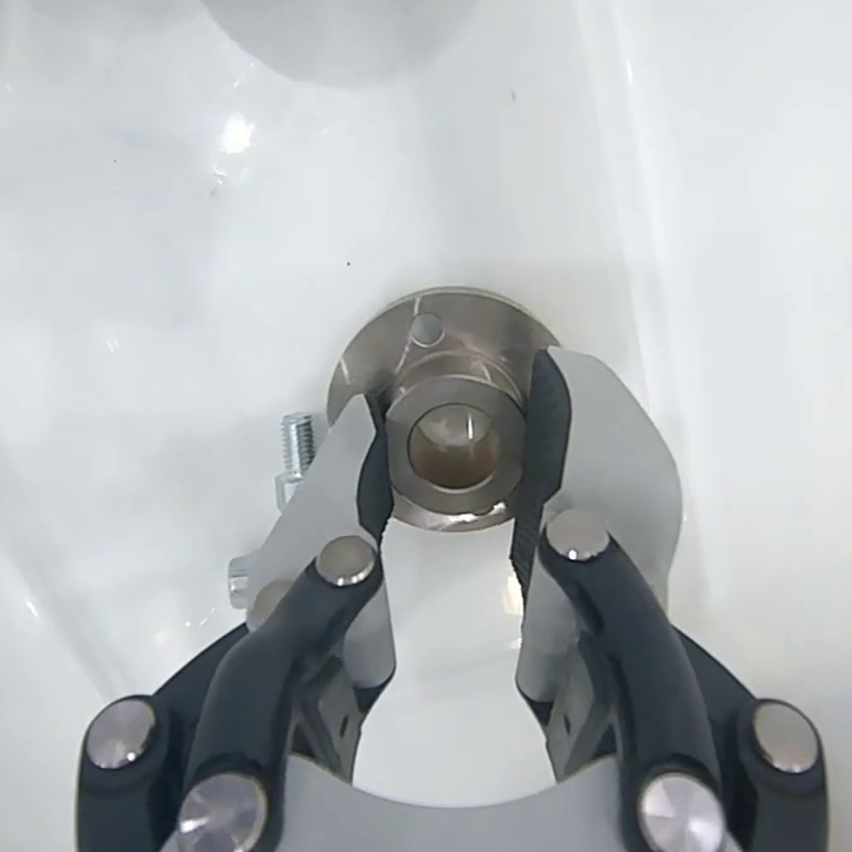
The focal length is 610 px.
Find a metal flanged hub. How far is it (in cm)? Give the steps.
Position in the image: (450, 357)
Endpoints: (403, 520), (461, 289)
Span in pixels = sqrt((461 - 403)^2 + (520 - 289)^2) = 238 px
Actual span: about 4.9 cm
Depth = focal length * actual span / span in pixels = 610 * 4.9 / 238 = 12.6 cm
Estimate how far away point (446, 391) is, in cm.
11.4
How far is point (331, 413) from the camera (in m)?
0.136
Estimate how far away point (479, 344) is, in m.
0.126
